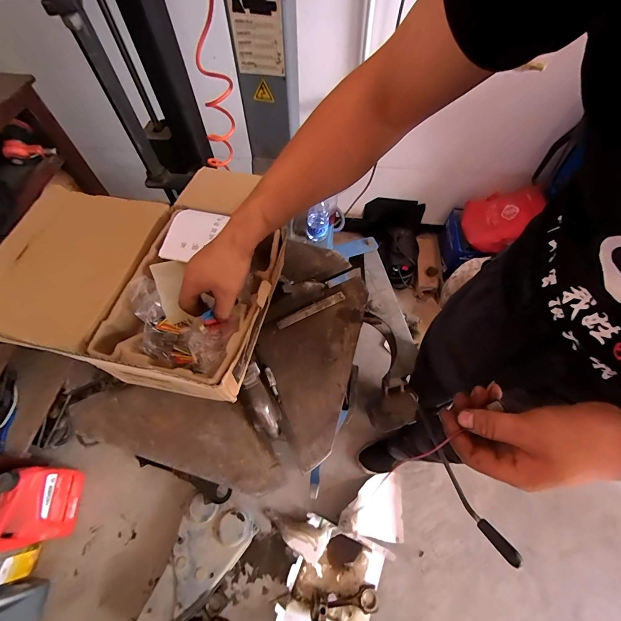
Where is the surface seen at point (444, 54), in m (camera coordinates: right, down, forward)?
(0.114, -0.218, 0.257)

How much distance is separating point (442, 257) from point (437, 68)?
1327mm

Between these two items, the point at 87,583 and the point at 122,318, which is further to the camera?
the point at 87,583

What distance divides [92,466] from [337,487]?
2.953 ft

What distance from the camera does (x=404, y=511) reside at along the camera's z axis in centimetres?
104.8

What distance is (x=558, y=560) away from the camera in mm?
992

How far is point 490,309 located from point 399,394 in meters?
0.535

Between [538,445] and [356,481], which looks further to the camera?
[356,481]

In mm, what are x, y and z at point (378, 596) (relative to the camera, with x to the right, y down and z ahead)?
(213, 893, 944)

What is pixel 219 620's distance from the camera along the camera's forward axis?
916mm

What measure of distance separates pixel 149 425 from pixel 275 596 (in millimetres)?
836

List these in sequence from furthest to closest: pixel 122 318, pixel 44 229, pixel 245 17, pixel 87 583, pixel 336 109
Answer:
pixel 87 583 > pixel 245 17 > pixel 44 229 > pixel 122 318 > pixel 336 109

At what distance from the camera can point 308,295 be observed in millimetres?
638

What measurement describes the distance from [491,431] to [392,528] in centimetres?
98.4

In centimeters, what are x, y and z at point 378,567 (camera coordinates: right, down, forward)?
(22.1, 82.9, 97.7)

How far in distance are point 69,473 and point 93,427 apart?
0.779m

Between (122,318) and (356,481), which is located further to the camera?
(356,481)

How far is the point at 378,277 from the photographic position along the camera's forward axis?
1108mm

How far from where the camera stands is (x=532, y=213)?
118.1 cm

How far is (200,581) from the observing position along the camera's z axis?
90.2 cm

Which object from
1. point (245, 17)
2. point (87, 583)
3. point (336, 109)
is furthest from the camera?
point (87, 583)

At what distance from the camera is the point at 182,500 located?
1087mm

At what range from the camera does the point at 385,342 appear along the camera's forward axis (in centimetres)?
135.0
